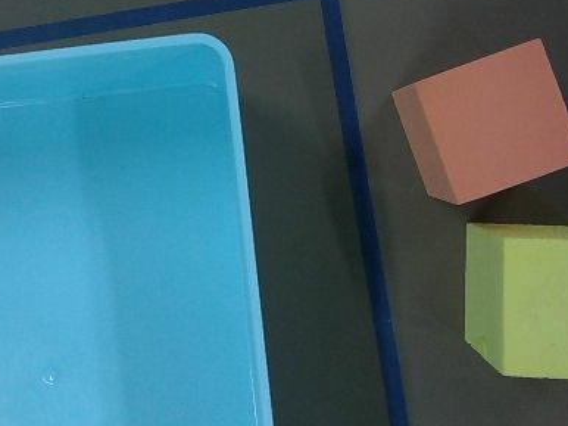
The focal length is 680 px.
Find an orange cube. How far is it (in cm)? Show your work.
Position in the image: (489, 126)
Edges: (412, 153), (562, 98)
Apparent size = sqrt((562 - 412)**2 + (153 - 98)**2) = 160 px
True size ~ 7.8 cm
Depth = focal length * true size / apparent size = 680 * 7.8 / 160 = 33.1 cm
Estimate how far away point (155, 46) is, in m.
0.279
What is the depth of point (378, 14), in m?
0.379
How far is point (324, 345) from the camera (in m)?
0.378
